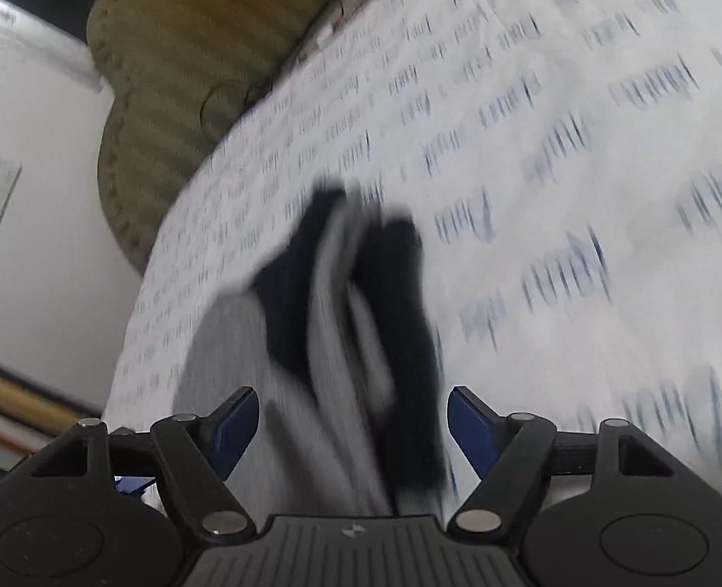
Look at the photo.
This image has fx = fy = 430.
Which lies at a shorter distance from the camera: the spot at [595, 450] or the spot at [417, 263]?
It looks like the spot at [595, 450] is nearer.

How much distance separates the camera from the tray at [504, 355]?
I can't find the tray in this picture.

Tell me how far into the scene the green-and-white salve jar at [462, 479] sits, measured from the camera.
I can't tell, because I don't see any green-and-white salve jar.

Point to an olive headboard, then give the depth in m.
[197, 22], 0.924 metres

